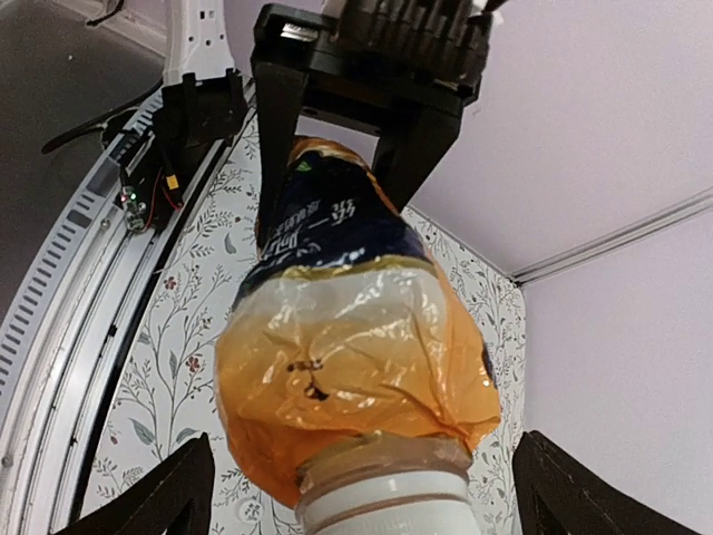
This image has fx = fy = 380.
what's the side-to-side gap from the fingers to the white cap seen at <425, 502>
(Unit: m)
The lateral move that lines the hand up with the white cap seen at <425, 502> is 0.008 m right.
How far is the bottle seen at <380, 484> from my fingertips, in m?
Right now, the bottle seen at <380, 484> is 0.049 m from the gripper tips.
